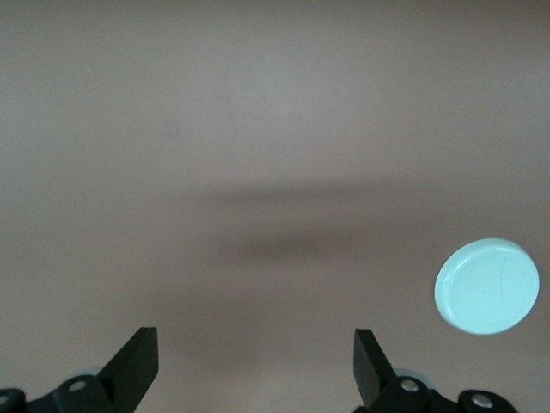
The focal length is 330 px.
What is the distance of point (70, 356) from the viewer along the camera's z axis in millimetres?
619

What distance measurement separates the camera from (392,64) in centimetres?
51.0

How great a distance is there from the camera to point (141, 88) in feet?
1.693

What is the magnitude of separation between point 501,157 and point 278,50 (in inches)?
15.75

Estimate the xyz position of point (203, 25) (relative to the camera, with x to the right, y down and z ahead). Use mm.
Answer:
(-112, -278, 497)

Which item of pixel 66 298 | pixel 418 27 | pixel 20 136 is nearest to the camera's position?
pixel 418 27

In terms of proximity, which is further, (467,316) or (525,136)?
(467,316)

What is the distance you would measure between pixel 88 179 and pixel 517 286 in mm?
759

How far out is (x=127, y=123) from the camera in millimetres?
527

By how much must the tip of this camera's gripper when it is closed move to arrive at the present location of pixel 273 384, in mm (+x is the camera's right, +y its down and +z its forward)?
(3, 270, 470)

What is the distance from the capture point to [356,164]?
21.39 inches

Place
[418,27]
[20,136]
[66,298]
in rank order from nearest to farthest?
[418,27] < [20,136] < [66,298]

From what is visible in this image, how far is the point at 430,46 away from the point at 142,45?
1.440ft

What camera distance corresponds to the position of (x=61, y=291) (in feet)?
1.936

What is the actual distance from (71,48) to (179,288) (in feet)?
1.373

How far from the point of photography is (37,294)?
59.2 centimetres

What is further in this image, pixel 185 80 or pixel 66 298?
pixel 66 298

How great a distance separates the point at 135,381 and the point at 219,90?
0.465m

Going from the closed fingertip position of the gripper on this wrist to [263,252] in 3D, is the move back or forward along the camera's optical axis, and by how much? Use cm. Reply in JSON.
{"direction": "forward", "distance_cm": 41.1}

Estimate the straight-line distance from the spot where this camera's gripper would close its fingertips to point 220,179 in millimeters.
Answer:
408

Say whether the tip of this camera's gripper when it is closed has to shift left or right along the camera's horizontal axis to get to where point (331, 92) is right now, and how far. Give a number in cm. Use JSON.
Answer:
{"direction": "right", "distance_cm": 9.4}

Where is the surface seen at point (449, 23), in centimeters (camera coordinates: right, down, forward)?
(25.9, -28.1, 49.8)

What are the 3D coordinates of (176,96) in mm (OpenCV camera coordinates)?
(-158, -177, 519)

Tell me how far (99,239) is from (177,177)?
0.178 meters

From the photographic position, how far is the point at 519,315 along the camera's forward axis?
59.8 centimetres

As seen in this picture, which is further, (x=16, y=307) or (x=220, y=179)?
(x=16, y=307)

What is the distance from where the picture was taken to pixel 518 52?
19.95 inches
